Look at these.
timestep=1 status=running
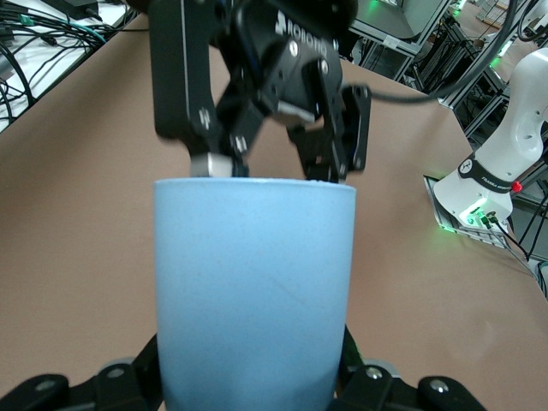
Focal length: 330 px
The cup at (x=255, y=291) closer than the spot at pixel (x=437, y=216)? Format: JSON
{"answer": true}

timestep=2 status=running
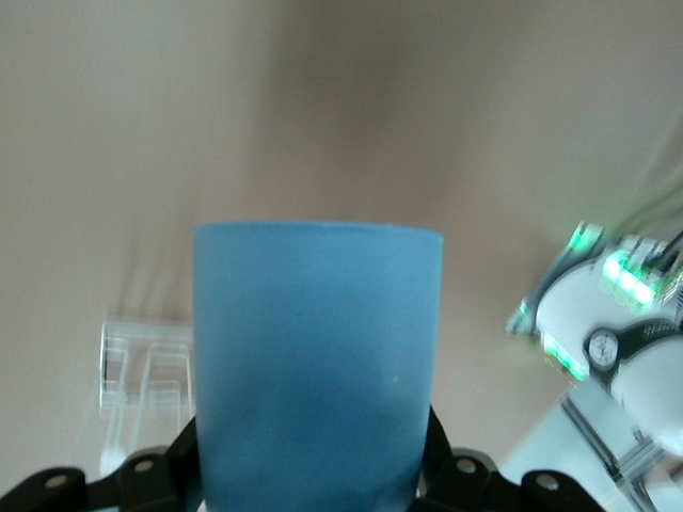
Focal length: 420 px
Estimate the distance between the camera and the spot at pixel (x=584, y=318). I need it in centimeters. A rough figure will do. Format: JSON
{"answer_cm": 56}

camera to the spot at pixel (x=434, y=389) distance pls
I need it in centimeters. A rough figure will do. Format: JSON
{"answer_cm": 68}

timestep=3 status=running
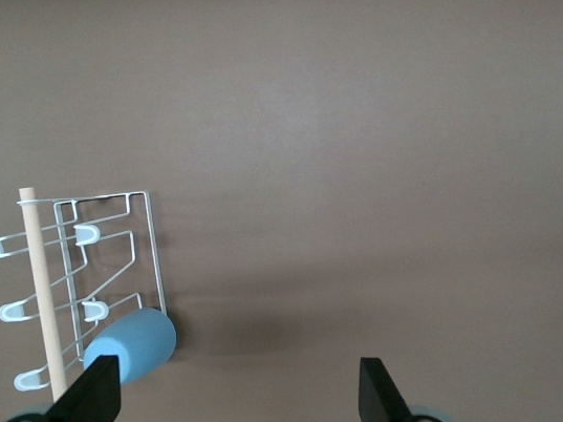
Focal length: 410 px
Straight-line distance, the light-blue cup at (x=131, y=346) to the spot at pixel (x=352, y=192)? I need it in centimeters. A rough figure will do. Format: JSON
{"answer_cm": 33}

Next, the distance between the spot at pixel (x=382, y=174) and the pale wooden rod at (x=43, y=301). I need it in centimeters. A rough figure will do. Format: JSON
{"answer_cm": 42}

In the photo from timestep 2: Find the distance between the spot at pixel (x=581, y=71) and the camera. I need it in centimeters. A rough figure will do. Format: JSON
{"answer_cm": 42}

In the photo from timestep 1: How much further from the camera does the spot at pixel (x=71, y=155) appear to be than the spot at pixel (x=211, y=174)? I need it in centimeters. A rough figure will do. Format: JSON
{"answer_cm": 44}

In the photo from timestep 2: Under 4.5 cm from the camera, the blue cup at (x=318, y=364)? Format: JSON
{"answer": false}

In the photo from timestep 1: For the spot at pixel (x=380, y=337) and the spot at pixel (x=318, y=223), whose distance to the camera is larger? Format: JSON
{"answer": "spot at pixel (x=380, y=337)"}

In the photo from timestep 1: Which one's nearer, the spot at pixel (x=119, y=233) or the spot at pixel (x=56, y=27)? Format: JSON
{"answer": "spot at pixel (x=119, y=233)"}

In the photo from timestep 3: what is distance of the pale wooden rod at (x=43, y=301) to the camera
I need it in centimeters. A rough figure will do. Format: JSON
{"answer_cm": 39}

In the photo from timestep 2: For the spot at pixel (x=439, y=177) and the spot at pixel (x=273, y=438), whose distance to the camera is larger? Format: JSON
{"answer": "spot at pixel (x=439, y=177)"}

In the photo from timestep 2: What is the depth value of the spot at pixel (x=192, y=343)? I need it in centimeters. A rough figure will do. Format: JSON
{"answer_cm": 50}

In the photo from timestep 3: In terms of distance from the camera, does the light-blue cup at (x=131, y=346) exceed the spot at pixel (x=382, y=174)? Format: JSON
{"answer": false}

